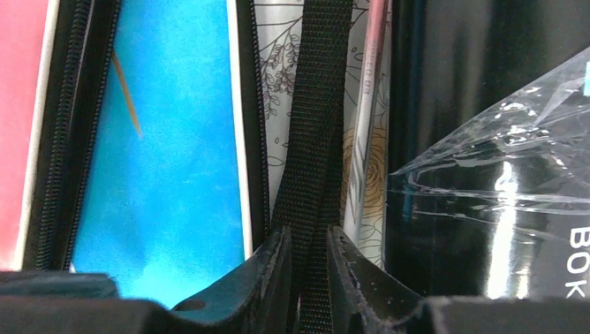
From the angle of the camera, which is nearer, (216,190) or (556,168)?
(556,168)

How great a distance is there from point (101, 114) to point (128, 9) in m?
0.038

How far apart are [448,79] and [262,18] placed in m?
0.088

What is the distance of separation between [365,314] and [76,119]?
0.409ft

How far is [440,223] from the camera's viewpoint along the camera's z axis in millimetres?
104

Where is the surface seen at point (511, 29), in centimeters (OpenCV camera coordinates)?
(5.3, -3.3, 9.2)

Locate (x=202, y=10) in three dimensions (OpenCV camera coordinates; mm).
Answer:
(-31, -53, 133)

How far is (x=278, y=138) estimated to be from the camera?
0.162 metres

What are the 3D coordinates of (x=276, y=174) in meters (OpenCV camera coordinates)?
(-0.007, 0.003, 0.144)

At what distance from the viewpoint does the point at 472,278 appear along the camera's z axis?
101 mm

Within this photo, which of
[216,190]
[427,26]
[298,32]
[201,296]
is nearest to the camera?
[201,296]

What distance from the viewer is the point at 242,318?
0.063 m

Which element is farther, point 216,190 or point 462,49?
point 216,190

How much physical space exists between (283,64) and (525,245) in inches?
4.33

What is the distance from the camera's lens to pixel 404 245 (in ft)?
0.369

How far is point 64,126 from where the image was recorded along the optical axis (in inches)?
5.49

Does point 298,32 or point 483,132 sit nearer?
point 483,132

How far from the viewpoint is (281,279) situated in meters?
0.115

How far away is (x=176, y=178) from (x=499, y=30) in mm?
110

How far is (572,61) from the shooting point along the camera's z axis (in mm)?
89

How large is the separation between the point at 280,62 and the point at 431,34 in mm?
71

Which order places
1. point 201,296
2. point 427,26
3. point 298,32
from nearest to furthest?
point 201,296, point 427,26, point 298,32

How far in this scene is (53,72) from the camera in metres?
0.137
